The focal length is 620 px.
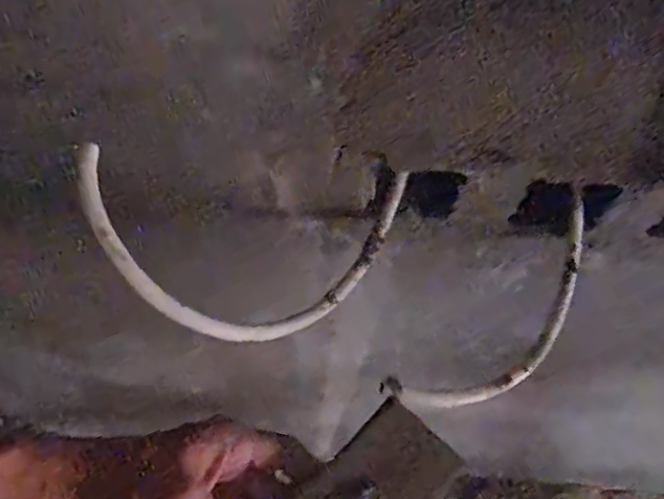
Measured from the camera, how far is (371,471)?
0.369m

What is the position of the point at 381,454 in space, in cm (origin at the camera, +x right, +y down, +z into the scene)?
(3.0, 12.2, 37.1)

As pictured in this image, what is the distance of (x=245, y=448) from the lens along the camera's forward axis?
36.5cm

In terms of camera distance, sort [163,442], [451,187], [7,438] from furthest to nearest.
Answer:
1. [451,187]
2. [163,442]
3. [7,438]

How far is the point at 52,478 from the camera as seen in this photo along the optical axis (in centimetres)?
32.9

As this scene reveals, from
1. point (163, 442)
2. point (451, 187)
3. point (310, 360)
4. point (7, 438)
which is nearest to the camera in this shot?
point (7, 438)

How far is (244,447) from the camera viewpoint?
365mm

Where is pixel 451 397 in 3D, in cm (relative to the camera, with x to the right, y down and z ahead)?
(7.8, 9.6, 40.3)

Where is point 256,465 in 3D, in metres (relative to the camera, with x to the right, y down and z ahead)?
(-0.044, 0.126, 0.365)

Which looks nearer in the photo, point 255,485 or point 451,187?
point 255,485

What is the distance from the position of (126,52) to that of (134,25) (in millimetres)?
17

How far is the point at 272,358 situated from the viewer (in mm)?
794

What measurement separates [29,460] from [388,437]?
197mm

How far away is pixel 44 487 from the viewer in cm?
32.7

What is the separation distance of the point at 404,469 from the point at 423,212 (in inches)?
7.26

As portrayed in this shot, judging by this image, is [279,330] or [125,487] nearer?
[125,487]

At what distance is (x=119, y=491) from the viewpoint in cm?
34.2

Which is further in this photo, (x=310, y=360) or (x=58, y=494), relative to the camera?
(x=310, y=360)

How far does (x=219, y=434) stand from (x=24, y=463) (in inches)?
4.00

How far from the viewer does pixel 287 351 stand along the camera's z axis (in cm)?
79.3

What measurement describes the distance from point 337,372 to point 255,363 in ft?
0.349

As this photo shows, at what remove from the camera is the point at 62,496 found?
1.083 ft
